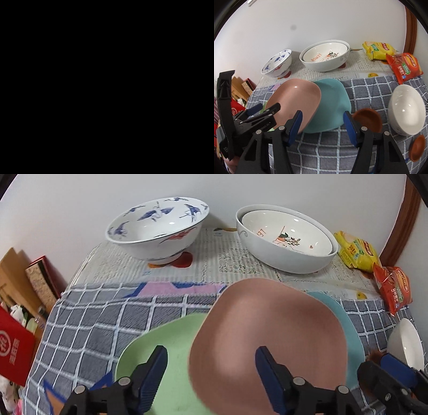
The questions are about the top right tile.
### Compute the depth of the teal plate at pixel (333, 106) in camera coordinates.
~0.210 meters

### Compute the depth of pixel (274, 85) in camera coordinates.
~0.332 meters

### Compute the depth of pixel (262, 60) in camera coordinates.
~0.421 meters

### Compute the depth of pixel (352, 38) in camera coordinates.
~0.324 meters

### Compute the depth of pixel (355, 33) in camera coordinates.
~0.301 meters

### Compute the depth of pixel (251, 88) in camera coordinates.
~0.576 meters

